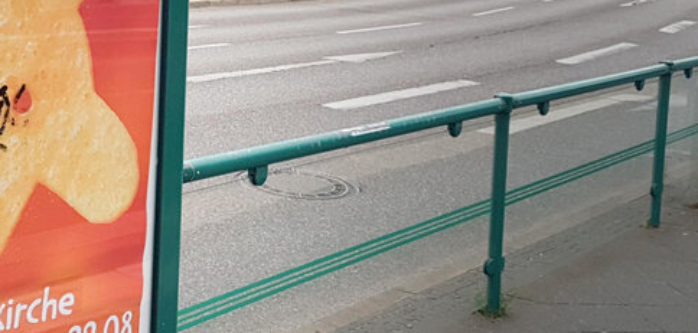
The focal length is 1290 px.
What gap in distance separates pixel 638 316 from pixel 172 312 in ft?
11.1

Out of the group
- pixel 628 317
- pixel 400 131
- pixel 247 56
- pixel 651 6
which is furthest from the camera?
pixel 651 6

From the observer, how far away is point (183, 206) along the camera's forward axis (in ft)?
12.3

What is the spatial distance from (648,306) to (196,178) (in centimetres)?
319

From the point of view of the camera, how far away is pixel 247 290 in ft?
14.5

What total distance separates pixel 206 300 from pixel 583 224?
3.55 metres

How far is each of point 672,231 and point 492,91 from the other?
7.51 metres

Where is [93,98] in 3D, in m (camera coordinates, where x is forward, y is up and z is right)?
(2.80, 0.15, -0.56)

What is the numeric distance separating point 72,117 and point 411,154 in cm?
248

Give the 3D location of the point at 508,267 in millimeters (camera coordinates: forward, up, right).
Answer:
(6175, -476, 748)

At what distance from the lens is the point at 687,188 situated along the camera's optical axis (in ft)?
27.8

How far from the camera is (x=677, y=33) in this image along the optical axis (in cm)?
2653

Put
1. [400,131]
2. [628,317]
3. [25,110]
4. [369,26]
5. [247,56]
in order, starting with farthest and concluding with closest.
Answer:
[369,26], [247,56], [628,317], [400,131], [25,110]

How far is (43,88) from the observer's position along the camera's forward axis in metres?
2.65

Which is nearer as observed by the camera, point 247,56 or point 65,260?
point 65,260

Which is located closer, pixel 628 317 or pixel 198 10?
pixel 628 317

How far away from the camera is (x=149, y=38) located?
2919 millimetres

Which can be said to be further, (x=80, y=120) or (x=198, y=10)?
(x=198, y=10)

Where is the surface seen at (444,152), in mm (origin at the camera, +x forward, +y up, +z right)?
(5226, 59, 383)

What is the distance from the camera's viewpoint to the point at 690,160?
8398mm

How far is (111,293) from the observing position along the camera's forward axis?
2.97 m

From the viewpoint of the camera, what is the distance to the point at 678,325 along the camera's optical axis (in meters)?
5.96

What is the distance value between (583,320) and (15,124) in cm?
378
